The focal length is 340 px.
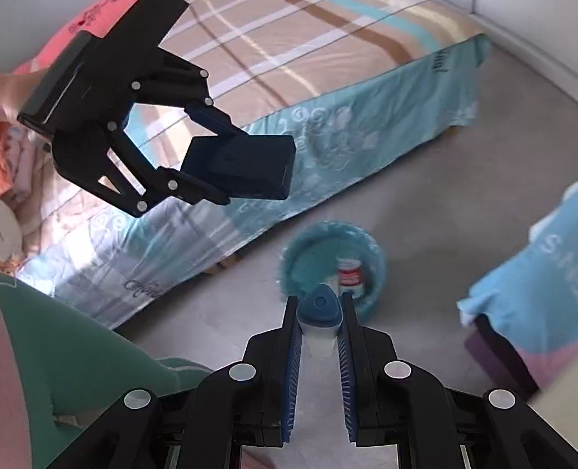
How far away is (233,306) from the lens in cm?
108.3

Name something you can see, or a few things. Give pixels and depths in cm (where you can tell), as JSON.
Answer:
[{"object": "box", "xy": [240, 166], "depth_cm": 27.0}, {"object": "teal basin", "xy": [329, 269], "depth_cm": 92.5}, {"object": "blue cap", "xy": [319, 313]}, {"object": "striped cover", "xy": [293, 33], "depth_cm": 97.1}]

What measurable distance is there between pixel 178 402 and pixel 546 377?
63.5cm

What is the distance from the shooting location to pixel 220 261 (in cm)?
104.4

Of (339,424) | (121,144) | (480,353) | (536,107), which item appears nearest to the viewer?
(121,144)

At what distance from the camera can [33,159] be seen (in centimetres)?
109.2

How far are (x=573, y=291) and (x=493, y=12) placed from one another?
155.2cm

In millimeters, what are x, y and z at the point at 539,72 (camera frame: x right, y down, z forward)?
(1200, -787, 1183)

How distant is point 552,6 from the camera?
2.925 feet

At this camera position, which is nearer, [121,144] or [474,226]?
[121,144]

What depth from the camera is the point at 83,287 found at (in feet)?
2.74

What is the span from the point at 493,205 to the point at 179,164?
3.219ft

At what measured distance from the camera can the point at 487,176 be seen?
41.39 inches

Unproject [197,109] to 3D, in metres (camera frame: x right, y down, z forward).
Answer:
(-0.079, -0.104, 0.267)

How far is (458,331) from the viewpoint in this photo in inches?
33.96

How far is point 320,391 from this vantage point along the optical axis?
89.2 cm

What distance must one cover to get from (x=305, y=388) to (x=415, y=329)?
0.36 m
